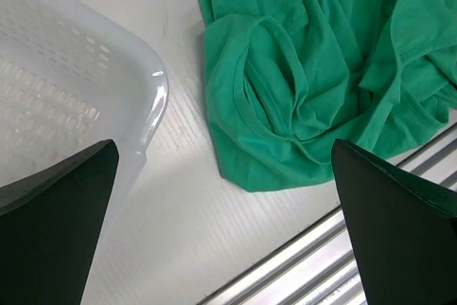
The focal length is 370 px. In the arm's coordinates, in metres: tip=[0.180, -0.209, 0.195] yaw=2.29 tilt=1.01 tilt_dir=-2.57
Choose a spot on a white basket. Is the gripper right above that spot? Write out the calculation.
White basket: pixel (32, 79)
Where the gripper would land: (180, 145)
Error right in the image ≈ -0.123 m
Error up in the image ≈ 0.055 m
Image right, in the arm's axes = (cos(yaw), sin(yaw)) = (cos(2.29), sin(2.29)) = (-0.659, 0.752)
Image up, in the arm's axes = (-sin(yaw), cos(yaw)) = (-0.752, -0.659)
Move = error right × image right + error up × image up = -0.123 × (-0.659, 0.752) + 0.055 × (-0.752, -0.659) = (0.040, -0.129) m
New position = tip + move = (0.180, -0.209) + (0.040, -0.129) = (0.220, -0.338) m
Length of the move = √(0.040² + (-0.129)²) = 0.135 m
Lined up (within 0.02 m)? 0.135 ≥ 0.02, so no
